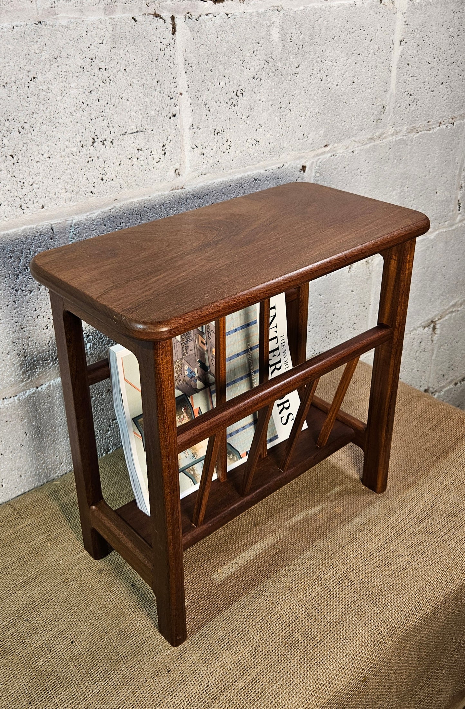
How far away does the spot at column 176, row 166 sit from the point where this was shot? (Unit: cm) A rough figure will do. Spell it out. one hundred twenty-six centimetres
Measured from the camera, is the magazine at pixel column 203, row 393 farther than the tapered wooden leg at pixel column 162, row 486? (Y/N) Y
The rectangular wooden tabletop is how far from the camera? (Unit: cm) A rough figure will do. Spell it out. one hundred one centimetres
How far is the spot at column 277, row 602 from me, looking through this camera? (Unit: cm) A rough figure will do. Spell it out. one hundred ten centimetres
farther from camera: the spot at column 234, row 294 than the spot at column 245, row 108? (Y/N) N
The tapered wooden leg at pixel column 162, row 486 from the magazine at pixel column 203, row 393, distance? (Unit: cm) A rough figure will do. Spell it out. twenty-three centimetres
